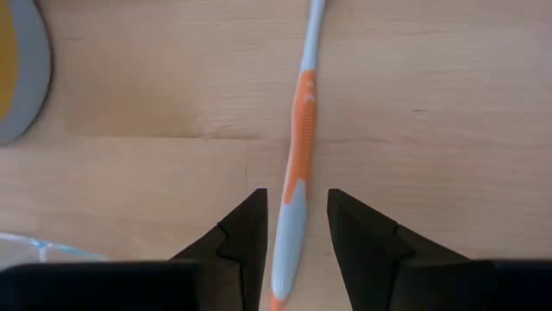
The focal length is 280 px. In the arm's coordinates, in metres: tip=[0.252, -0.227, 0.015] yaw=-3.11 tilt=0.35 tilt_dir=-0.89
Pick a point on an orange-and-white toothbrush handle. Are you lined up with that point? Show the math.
Orange-and-white toothbrush handle: pixel (297, 176)
Spot straight below the gripper: (308, 187)
Error right in the picture ~ -0.005 m
Error up in the picture ~ 0.005 m
Picture right, in the arm's axes = (cos(yaw), sin(yaw)) = (cos(-3.11), sin(-3.11)) = (-1.000, -0.032)
Picture up, in the arm's axes = (-sin(yaw), cos(yaw)) = (0.032, -1.000)
Move = error right * picture right + error up * picture up = -0.005 * (-1.000, -0.032) + 0.005 * (0.032, -1.000) = (0.005, -0.005) m
New position = tip + move = (0.252, -0.227) + (0.005, -0.005) = (0.257, -0.232) m
Length of the move = sqrt(0.005**2 + (-0.005)**2) = 0.007 m
Lined up (within 0.02 m)? 0.007 < 0.02, so yes
